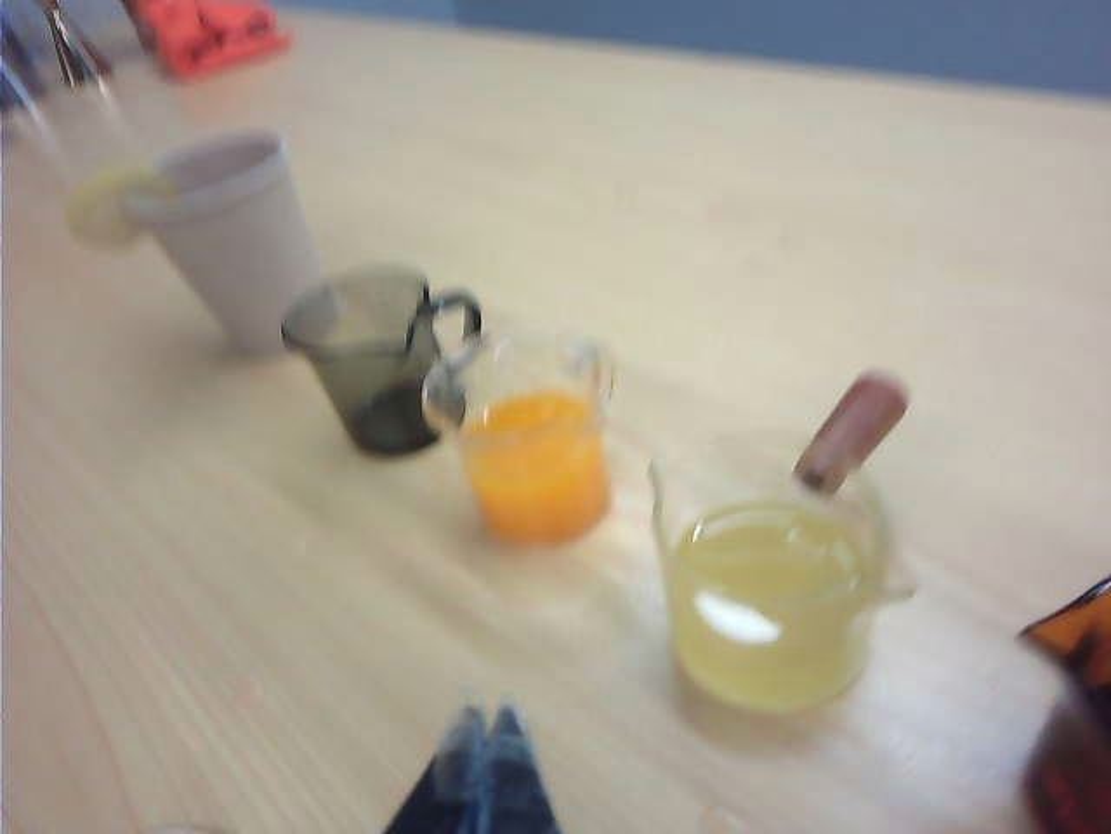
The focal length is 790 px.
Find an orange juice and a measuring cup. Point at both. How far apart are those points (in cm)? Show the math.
Orange juice: pixel (533, 459), depth ≈ 25.5 cm
Measuring cup: pixel (782, 572), depth ≈ 25.1 cm
Gap across the image ≈ 8.7 cm
Depth gap = 25.5 - 25.1 = 0.4 cm
Distance = √(gap across the image² + depth gap²) = √(8.7² + 0.4²) = 8.7 cm
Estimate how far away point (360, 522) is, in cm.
30.9
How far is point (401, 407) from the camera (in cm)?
31.4
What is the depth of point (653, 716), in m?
0.230
